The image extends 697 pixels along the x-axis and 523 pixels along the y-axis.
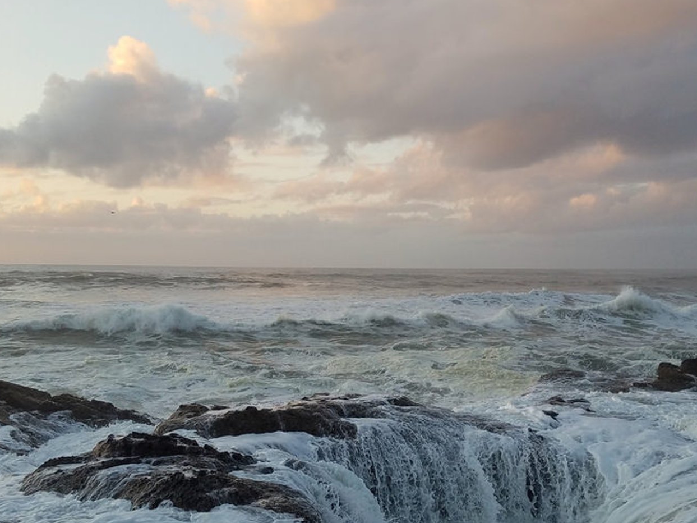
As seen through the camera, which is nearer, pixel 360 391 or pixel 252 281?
pixel 360 391

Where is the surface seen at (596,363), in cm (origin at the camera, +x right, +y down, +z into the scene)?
(763, 314, 2126)

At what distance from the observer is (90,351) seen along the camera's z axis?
2328cm

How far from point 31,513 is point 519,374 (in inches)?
549

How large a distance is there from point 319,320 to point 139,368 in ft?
41.2

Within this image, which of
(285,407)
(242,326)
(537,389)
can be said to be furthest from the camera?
(242,326)

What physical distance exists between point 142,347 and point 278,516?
18.4 meters

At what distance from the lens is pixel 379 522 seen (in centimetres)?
859

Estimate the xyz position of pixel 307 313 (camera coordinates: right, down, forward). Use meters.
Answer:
(-2.06, 2.67, 35.51)

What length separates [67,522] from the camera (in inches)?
274

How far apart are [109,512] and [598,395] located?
34.4 feet

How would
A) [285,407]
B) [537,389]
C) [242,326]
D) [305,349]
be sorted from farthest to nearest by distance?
[242,326] > [305,349] > [537,389] > [285,407]

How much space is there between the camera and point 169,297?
4492cm

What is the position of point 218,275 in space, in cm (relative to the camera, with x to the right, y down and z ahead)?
(-1313, 157, 7256)

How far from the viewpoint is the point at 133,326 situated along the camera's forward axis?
28.3 metres

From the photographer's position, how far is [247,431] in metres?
10.2

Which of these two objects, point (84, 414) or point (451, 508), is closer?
point (451, 508)

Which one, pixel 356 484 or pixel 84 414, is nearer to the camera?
pixel 356 484

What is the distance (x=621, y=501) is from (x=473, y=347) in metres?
15.5

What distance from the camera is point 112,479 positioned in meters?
7.90

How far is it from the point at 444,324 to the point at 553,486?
21.9 metres

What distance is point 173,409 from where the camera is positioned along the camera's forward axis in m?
15.1

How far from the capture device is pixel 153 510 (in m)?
7.23
